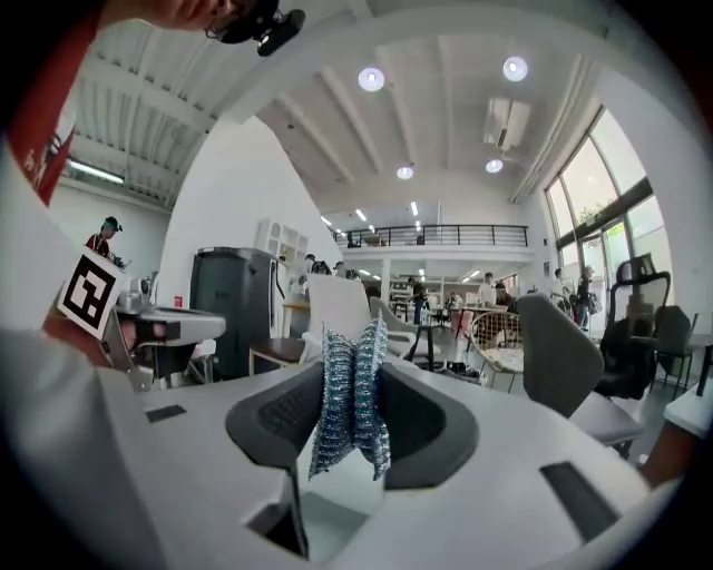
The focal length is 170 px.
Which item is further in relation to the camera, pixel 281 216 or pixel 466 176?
pixel 466 176

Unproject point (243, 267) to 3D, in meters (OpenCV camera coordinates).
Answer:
(-0.786, -0.105, 1.031)

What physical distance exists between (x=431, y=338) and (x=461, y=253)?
17.011 feet

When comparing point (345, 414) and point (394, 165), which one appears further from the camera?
point (394, 165)

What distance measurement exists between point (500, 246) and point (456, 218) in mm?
1776

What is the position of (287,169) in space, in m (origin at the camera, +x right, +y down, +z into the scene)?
(-1.430, -2.334, 2.945)

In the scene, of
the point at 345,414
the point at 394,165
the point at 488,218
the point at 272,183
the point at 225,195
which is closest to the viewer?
the point at 345,414

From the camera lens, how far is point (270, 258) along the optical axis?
1.258 meters

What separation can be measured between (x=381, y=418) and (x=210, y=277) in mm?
1408

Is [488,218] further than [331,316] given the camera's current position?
Yes

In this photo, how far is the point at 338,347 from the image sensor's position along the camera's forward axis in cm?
9.6

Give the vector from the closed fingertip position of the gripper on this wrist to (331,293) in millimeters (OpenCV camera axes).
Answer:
(-139, 6, 831)

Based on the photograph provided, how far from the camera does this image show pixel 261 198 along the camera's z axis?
2460 millimetres

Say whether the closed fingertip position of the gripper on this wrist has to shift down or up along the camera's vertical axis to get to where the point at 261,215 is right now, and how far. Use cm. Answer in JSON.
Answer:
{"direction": "up", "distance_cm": 118.6}

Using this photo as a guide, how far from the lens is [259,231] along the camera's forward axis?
247.5 cm

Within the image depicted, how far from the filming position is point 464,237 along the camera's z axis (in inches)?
199.72

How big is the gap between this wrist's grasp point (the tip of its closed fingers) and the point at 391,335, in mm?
979

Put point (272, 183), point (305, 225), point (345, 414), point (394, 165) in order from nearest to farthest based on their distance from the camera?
1. point (345, 414)
2. point (272, 183)
3. point (305, 225)
4. point (394, 165)

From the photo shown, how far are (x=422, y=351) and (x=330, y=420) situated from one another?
109.2 centimetres

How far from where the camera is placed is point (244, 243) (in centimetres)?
224.3

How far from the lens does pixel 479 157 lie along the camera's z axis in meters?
4.062

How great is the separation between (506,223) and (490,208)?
0.727 metres

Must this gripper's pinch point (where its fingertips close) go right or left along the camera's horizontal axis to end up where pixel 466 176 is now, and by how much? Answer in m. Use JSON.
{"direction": "right", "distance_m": 3.907}

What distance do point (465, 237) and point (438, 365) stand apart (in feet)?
17.235

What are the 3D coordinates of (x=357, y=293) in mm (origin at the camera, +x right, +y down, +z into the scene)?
(-3, 69, 1097)

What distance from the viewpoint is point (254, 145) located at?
2153 millimetres

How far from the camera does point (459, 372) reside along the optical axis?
50.05 inches
